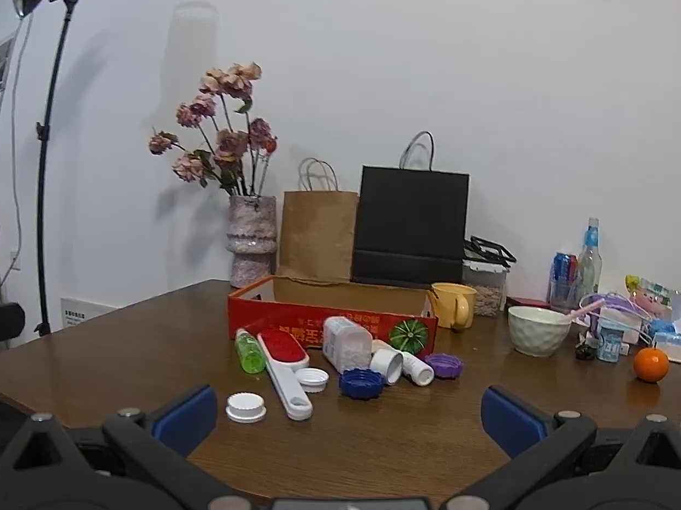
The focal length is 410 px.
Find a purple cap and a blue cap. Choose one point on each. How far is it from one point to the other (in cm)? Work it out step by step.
Purple cap: at (443, 365), depth ≈ 54.3 cm
Blue cap: at (362, 382), depth ≈ 47.4 cm
Offset across the image ≈ 11.4 cm
Depth offset = 54.3 - 47.4 = 6.9 cm
Straight-line distance = √(offset across the image² + depth offset²) = √(11.4² + 6.9²) = 13.3 cm
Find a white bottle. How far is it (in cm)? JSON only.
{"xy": [346, 342], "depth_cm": 52.7}
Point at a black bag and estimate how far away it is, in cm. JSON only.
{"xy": [409, 226], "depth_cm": 91.9}
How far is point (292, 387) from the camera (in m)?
0.449
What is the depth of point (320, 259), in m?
1.011
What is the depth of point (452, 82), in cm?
93.3
